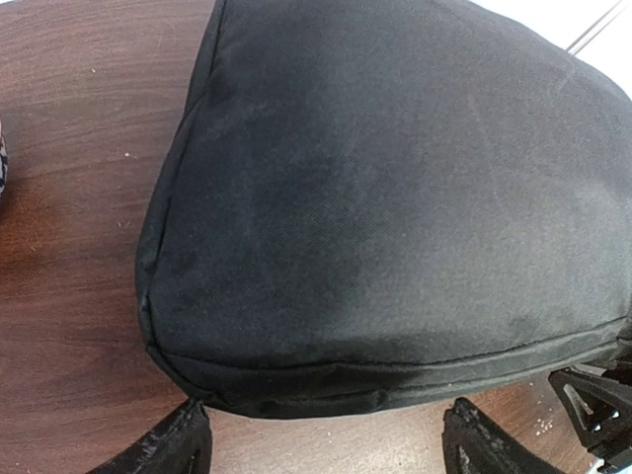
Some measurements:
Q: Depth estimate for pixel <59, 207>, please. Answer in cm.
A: Looking through the camera, pixel <59, 207> is about 17.9 cm away.
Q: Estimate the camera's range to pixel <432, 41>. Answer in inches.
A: The distance between the lens and pixel <432, 41> is 4.1 in.
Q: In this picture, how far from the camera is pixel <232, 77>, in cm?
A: From where the picture was taken, pixel <232, 77> is about 10.1 cm away.
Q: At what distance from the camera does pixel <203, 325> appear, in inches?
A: Measured from the camera, pixel <203, 325> is 3.6 in away.
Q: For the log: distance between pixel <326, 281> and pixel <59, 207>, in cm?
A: The real-world distance between pixel <326, 281> and pixel <59, 207> is approximately 20.7 cm.
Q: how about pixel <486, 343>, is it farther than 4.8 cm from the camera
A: Yes
